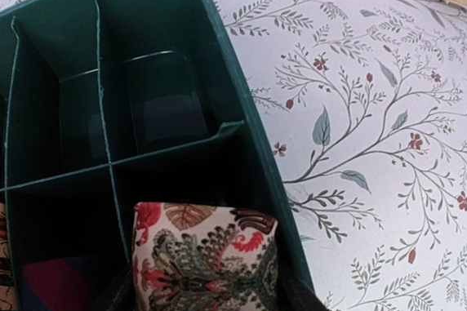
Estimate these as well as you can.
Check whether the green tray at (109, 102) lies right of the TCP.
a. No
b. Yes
a
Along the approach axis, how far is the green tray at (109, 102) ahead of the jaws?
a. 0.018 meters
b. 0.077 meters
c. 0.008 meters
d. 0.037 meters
b
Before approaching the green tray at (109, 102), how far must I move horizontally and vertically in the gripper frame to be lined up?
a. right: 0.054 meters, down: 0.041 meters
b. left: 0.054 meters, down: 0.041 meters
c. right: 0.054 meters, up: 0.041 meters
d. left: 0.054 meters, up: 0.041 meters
d
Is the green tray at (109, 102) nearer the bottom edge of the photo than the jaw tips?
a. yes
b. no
b
